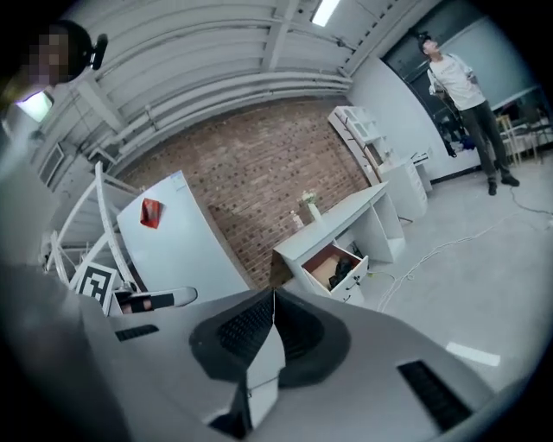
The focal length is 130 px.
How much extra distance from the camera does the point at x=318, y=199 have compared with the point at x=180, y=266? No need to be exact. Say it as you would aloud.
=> Ninety centimetres.
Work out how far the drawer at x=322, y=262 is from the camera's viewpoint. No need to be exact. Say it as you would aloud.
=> Eighty-eight centimetres.
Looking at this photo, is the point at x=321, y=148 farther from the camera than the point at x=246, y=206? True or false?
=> True.
